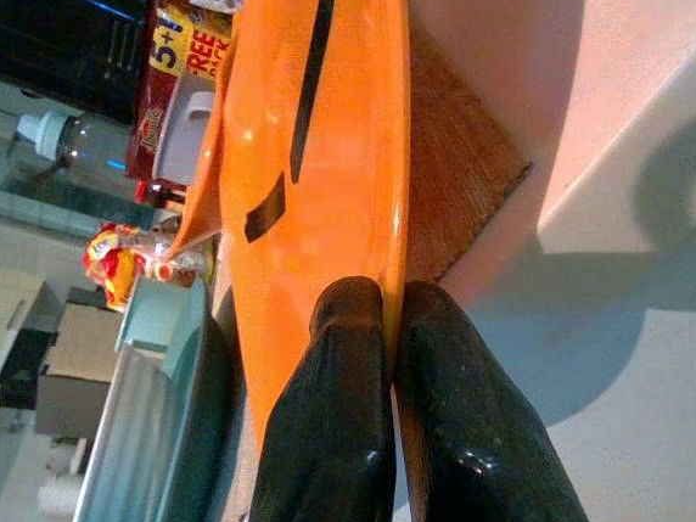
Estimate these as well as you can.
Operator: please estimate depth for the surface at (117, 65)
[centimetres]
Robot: The surface at (117, 65) sits about 62.9 cm away.
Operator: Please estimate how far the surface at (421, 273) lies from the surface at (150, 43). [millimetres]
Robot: About 408 mm apart.
